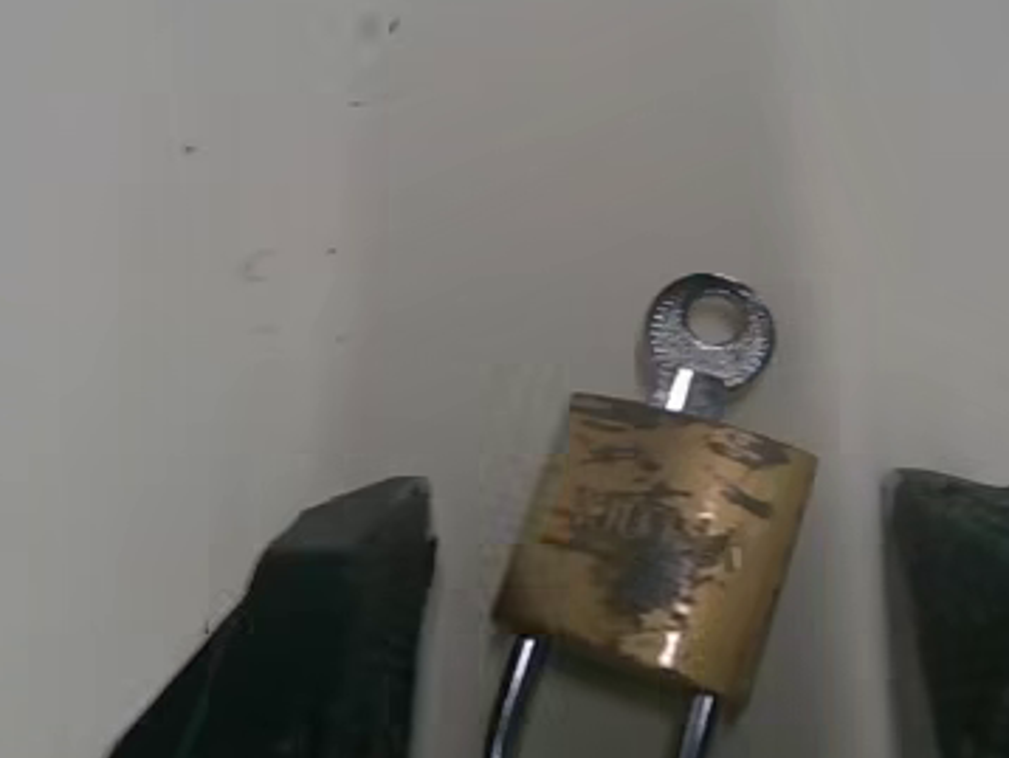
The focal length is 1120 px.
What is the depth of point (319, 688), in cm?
7.8
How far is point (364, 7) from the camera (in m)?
0.135
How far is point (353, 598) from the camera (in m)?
0.090
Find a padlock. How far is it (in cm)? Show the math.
Pixel: (666, 508)
Endpoints: (520, 539), (768, 622)
Apparent span = √((768 − 520)² + (622 − 539)²) = 262 px
Real span ≈ 2.2 cm
Depth = focal length × real span ÷ apparent span = 1120 × 2.2 ÷ 262 = 9.4 cm
